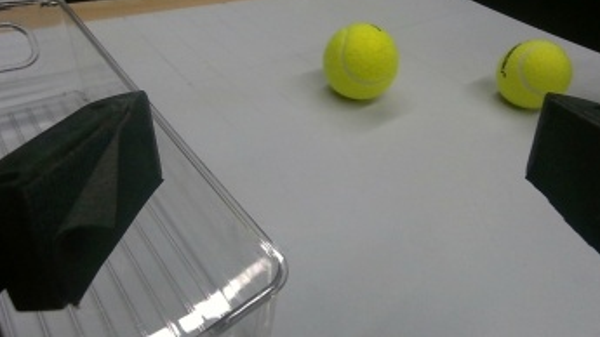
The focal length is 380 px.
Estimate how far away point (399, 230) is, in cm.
23.6
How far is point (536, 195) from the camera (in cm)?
28.2
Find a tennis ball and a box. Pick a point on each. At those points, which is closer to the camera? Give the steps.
Tennis ball: pixel (360, 54), depth: about 30.5 cm
Box: pixel (190, 280), depth: about 18.9 cm
Depths: 18.9 < 30.5
Closer: box
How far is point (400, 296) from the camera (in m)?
0.20
